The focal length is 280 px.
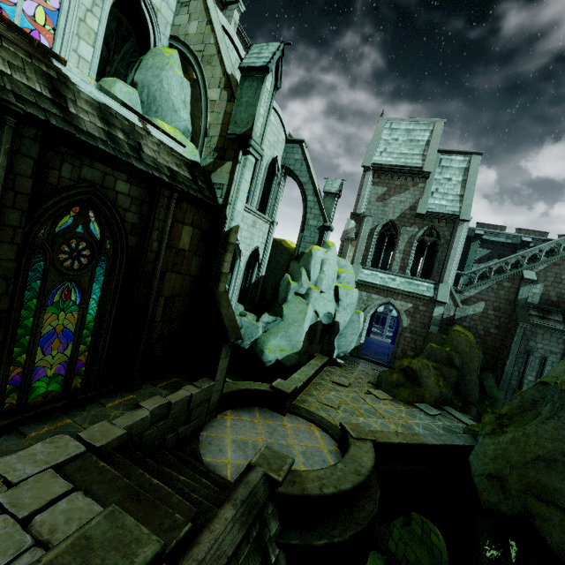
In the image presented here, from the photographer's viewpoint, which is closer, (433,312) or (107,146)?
(107,146)

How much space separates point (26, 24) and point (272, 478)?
1039 inches

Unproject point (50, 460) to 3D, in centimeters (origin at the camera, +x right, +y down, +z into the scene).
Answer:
(-410, 315, 500)

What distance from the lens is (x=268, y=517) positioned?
20.2ft

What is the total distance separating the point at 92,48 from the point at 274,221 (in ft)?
46.8

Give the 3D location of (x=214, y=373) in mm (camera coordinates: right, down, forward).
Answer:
(-2260, 3057, 9453)

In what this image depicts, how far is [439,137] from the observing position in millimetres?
23578

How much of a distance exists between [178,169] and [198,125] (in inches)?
160

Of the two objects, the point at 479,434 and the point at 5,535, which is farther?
the point at 479,434

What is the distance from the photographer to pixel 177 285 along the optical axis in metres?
8.98

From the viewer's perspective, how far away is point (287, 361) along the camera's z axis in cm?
1750

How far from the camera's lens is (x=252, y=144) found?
367 inches

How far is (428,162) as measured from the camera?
22594 millimetres

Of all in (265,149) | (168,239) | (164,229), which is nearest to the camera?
(164,229)

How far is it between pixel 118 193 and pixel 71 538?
20.0 feet

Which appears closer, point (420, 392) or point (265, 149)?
point (420, 392)

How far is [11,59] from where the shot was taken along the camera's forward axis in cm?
487

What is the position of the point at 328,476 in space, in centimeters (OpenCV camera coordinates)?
(121, 505, 736)

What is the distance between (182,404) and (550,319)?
2432cm

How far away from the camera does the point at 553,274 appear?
66.7 ft

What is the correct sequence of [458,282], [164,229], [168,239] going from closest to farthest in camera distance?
[164,229] → [168,239] → [458,282]

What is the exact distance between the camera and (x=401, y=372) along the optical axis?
1769 cm

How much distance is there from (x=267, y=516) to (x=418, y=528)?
1233 centimetres
